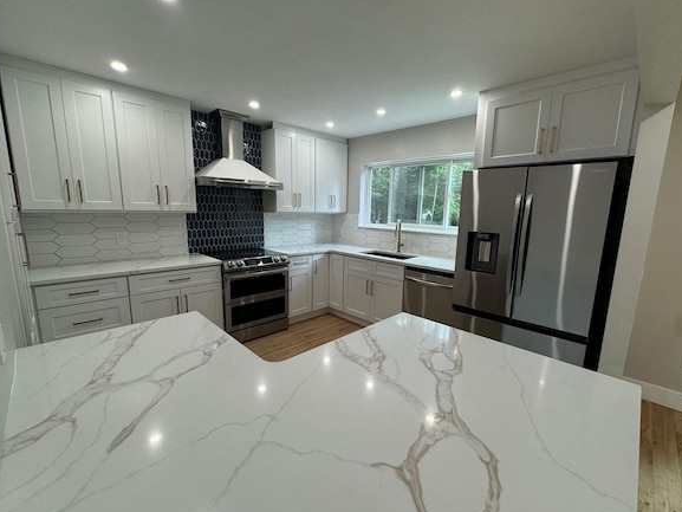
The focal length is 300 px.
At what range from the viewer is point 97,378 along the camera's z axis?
0.91m

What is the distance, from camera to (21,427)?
0.71 metres

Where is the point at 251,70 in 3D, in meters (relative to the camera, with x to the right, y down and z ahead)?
(-0.62, -1.30, 2.16)

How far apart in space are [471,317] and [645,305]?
50.1 inches

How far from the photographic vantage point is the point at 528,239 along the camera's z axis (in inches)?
81.7

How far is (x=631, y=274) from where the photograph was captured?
1736 millimetres

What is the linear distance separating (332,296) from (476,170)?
229 cm

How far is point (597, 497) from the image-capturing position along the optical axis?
21.2 inches

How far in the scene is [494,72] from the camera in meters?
2.08

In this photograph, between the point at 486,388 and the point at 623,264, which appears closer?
the point at 486,388

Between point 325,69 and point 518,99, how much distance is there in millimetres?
1441

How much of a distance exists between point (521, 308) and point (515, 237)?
52cm

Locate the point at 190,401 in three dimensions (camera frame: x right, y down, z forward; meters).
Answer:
(-0.39, 0.38, 0.80)

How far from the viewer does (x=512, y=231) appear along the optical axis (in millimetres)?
2138

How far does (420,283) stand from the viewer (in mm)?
2928

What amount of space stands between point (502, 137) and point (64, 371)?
112 inches

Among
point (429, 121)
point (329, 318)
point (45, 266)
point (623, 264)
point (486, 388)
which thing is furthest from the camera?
point (329, 318)

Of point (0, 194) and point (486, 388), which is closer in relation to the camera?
point (486, 388)

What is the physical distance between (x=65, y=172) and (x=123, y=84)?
829mm

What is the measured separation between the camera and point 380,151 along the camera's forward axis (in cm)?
386

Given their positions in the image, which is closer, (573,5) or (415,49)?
(573,5)

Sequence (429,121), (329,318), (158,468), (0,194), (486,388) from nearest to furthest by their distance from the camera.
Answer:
(158,468)
(486,388)
(0,194)
(429,121)
(329,318)

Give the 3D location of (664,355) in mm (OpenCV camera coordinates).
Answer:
(2414, 740, 2169)
